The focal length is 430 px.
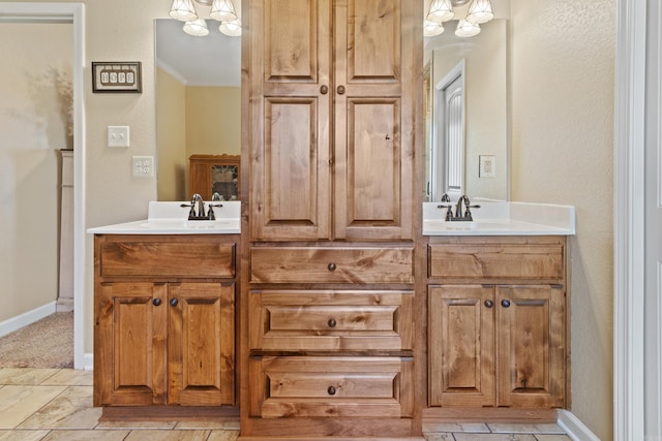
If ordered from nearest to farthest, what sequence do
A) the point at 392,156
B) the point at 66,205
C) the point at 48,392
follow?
the point at 392,156
the point at 48,392
the point at 66,205

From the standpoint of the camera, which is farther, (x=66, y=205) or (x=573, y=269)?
(x=66, y=205)

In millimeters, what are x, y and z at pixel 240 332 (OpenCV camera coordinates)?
(-376, 464, 1807)

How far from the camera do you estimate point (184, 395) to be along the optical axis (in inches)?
73.4

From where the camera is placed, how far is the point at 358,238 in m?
1.77

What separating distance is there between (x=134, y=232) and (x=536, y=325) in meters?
1.76

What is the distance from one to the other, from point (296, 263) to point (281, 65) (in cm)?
80

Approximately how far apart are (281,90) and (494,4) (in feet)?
5.04

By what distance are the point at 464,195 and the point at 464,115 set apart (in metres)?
0.47

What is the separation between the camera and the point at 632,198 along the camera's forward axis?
150cm

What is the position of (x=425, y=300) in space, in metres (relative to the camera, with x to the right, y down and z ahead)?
(0.41, 0.34, 1.87)

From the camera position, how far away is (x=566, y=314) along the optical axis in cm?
187

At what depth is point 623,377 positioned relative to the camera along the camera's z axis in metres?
1.54

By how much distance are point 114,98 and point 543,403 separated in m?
2.70

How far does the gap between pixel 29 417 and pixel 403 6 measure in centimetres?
246

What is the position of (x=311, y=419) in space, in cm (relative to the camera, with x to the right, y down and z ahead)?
(-8, 81, 177)

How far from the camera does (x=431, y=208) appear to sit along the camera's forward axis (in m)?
2.51

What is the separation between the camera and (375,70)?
1.74 m

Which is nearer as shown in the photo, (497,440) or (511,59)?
(497,440)

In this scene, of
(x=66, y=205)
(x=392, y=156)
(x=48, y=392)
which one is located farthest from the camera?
(x=66, y=205)

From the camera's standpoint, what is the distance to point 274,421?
1.78 m

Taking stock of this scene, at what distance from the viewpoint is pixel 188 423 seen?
1.96m

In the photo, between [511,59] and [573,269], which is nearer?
[573,269]
